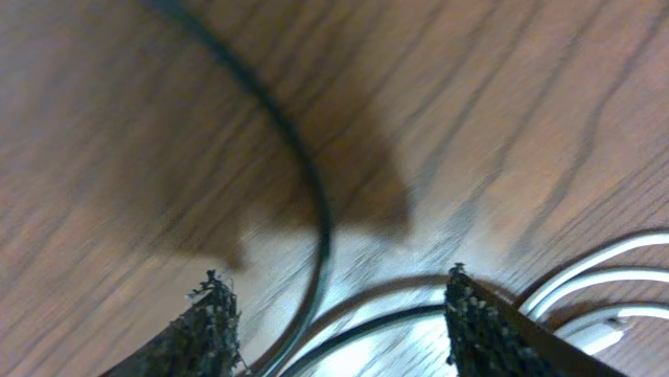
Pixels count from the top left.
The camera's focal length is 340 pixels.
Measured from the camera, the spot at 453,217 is 11 cm away.
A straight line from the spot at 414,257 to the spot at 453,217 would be 2 cm long.
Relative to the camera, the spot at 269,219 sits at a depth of 11 cm.
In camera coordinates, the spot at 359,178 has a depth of 11 cm.
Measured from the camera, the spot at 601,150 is 11 cm away.
